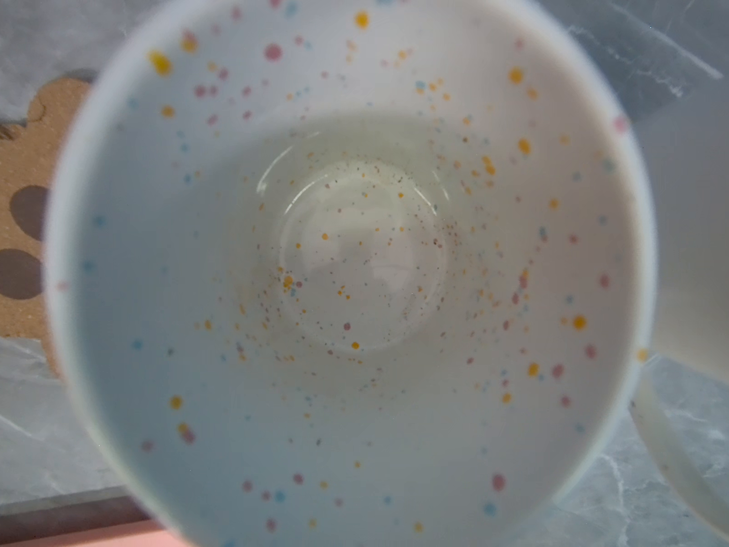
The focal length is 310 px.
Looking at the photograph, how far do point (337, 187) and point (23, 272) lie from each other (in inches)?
5.37

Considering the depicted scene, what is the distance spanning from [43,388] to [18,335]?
26 millimetres

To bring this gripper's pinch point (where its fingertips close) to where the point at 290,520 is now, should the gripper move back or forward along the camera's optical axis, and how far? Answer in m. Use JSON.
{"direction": "back", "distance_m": 0.040}

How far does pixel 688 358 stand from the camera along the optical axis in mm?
75

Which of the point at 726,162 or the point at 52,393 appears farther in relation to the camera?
the point at 52,393

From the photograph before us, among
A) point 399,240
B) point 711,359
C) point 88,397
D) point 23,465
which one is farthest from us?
point 23,465

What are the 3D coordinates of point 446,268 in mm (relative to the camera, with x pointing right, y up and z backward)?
(36, 2, -131)

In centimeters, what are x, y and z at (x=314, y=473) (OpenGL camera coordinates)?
(-1.0, -3.8, -6.5)

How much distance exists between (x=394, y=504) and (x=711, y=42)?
0.235 m

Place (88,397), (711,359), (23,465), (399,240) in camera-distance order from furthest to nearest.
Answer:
(23,465) > (399,240) > (711,359) > (88,397)

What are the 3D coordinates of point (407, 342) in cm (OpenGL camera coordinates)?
(1.8, -2.7, -12.9)

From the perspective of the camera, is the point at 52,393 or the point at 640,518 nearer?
the point at 52,393

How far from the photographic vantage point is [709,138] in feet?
0.203

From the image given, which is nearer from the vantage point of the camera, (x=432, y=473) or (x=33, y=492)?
(x=432, y=473)

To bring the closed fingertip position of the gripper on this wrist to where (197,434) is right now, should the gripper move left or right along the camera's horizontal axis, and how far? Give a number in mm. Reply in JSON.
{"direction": "left", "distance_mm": 33}

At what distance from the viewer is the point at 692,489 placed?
0.268 feet

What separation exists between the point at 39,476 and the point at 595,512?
28.4 cm

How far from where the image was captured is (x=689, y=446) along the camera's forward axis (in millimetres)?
165

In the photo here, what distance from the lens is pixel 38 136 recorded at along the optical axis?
0.130 metres

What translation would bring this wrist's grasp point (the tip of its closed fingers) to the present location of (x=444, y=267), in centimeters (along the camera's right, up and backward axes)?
(3.1, 5.0, -3.7)

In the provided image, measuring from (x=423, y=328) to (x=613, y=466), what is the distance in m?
0.141

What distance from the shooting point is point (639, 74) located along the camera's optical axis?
14.0cm

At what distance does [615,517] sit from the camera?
0.554 ft

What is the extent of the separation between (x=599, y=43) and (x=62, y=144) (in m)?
0.242

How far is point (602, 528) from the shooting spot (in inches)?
6.67

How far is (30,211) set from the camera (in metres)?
0.133

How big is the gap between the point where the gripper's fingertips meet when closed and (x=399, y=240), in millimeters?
72
